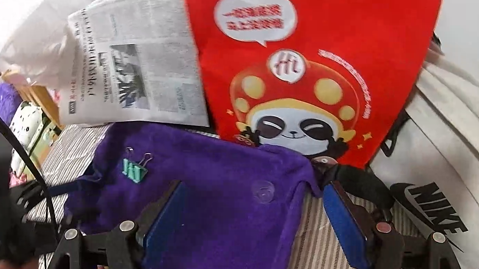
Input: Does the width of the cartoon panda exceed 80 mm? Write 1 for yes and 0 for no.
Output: 1
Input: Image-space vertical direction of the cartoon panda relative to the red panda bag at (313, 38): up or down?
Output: down
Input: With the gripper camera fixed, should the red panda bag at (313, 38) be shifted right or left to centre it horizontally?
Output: left
